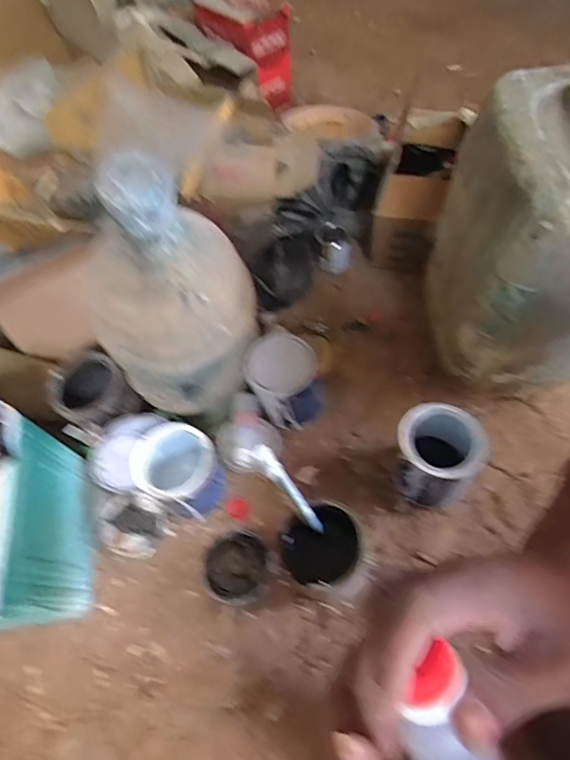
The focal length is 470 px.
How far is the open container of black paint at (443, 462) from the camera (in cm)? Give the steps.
Edges: (440, 402), (440, 507)
Physical size: about 15.6 cm
Size in pixels = 507 - 402 = 105 px
Distance = focal length * physical size / size in pixels = 470 * 15.6 / 105 = 69.8 cm
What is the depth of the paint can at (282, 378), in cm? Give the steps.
Edges: (282, 328), (282, 429)
Physical size: about 16.5 cm
Size in pixels = 429 - 328 = 101 px
Distance = focal length * physical size / size in pixels = 470 * 16.5 / 101 = 76.8 cm
